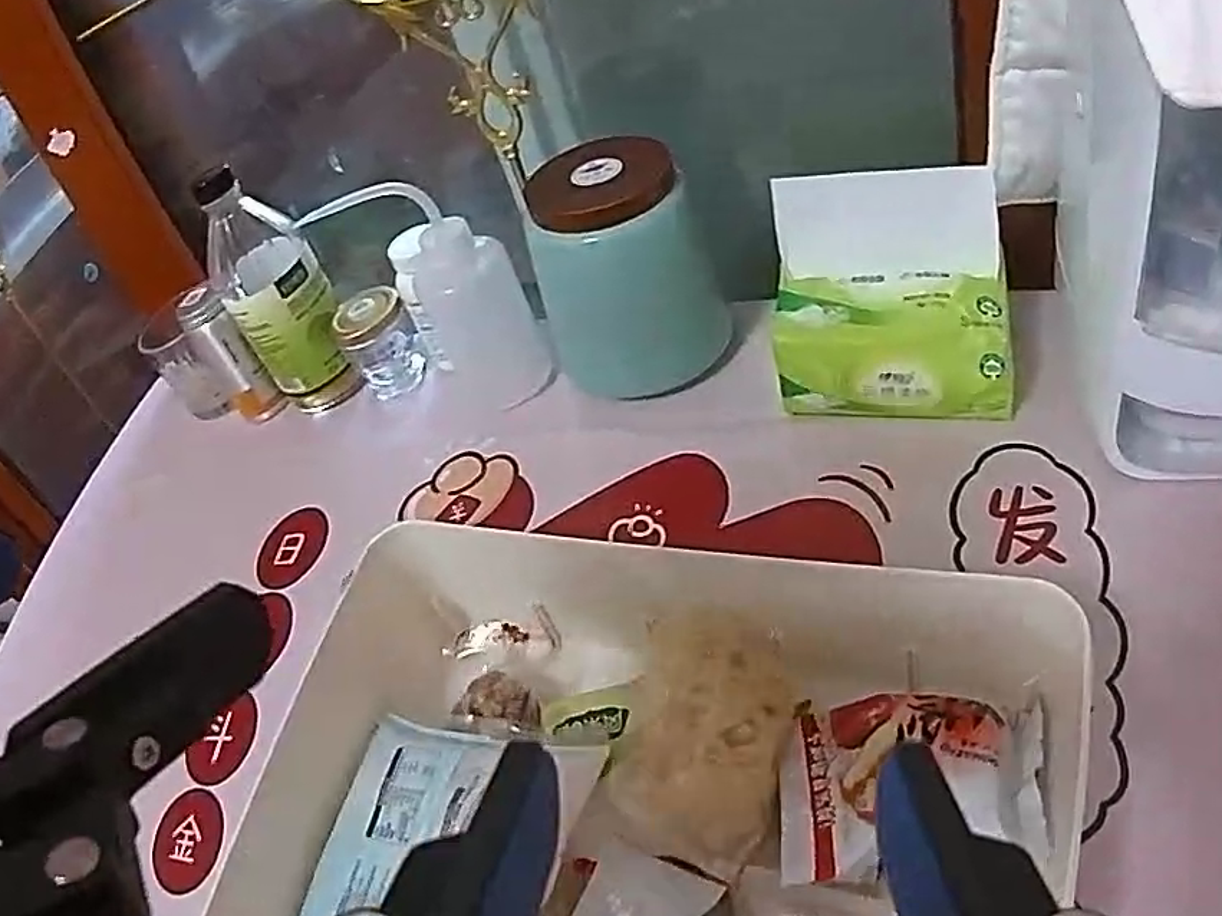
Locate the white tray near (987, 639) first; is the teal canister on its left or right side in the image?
left
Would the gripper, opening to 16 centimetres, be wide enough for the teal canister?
yep
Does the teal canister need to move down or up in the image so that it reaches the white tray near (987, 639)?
down
